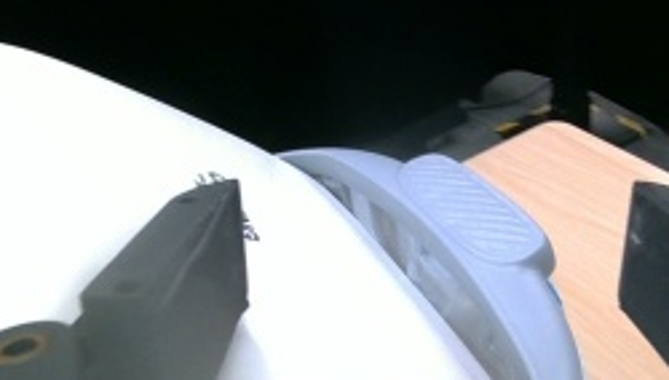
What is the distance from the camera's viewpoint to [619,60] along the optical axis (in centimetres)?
146.4

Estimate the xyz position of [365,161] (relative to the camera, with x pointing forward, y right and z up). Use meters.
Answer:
(0.225, 0.012, 0.011)

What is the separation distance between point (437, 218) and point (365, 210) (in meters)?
0.037

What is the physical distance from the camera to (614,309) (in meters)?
0.449

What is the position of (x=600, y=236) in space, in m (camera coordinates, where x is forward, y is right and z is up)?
(0.516, 0.245, -0.043)

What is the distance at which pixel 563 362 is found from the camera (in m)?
0.138

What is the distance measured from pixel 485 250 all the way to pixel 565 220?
0.414 meters

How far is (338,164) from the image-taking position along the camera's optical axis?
0.750 ft

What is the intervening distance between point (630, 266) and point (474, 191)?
9.6 cm

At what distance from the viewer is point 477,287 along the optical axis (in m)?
0.159

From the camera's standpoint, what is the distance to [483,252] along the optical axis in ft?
0.554

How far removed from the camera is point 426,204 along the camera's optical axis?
194 millimetres

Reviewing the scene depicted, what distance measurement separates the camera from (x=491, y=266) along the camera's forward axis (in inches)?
6.48

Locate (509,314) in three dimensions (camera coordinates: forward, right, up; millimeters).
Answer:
(150, 46, -33)

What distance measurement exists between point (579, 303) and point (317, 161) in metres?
0.322

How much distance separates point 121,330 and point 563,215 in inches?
21.42

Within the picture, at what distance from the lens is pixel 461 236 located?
177mm
